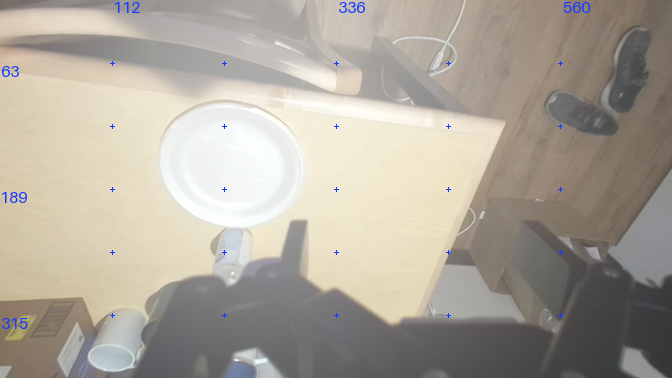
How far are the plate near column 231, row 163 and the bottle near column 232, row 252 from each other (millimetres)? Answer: 143 mm.
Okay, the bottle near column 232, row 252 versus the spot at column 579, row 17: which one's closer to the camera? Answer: The bottle near column 232, row 252.
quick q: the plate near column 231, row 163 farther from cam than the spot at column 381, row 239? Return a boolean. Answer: False
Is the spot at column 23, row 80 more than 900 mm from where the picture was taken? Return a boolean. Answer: False
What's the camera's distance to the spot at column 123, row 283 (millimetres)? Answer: 710 mm.
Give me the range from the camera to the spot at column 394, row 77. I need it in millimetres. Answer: 1045 mm.
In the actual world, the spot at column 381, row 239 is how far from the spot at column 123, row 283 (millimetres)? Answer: 486 mm.
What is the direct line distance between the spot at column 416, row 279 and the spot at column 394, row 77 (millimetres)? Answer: 546 mm.
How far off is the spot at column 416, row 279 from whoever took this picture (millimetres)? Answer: 810 mm.
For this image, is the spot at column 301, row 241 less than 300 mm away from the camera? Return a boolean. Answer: True
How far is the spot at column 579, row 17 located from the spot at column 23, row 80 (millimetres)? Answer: 1592 mm.
